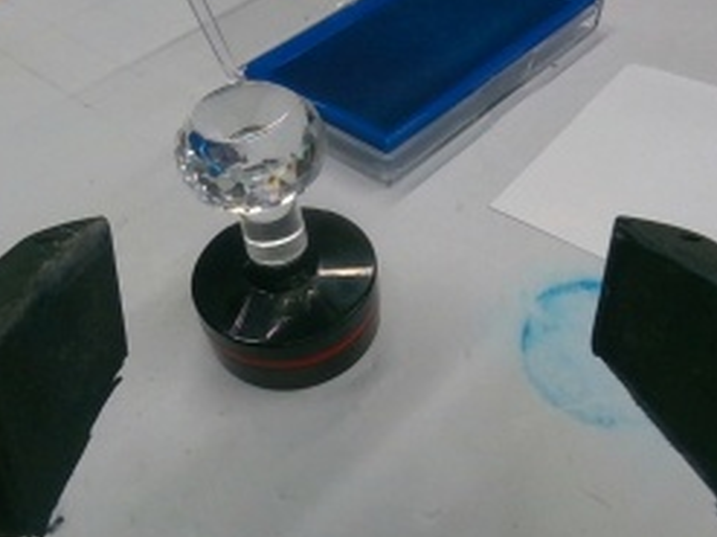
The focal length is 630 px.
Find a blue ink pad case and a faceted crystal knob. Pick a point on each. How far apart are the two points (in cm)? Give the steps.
Blue ink pad case: pixel (407, 33), depth ≈ 26.6 cm
Faceted crystal knob: pixel (248, 152), depth ≈ 13.5 cm
Gap in the image plane ≈ 9.5 cm
Depth gap = 26.6 - 13.5 = 13.1 cm
Total distance = √(gap in the image plane² + depth gap²) = √(9.5² + 13.1²) = 16.2 cm
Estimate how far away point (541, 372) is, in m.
0.17
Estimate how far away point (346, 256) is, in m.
0.17
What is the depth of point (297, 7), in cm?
32.3
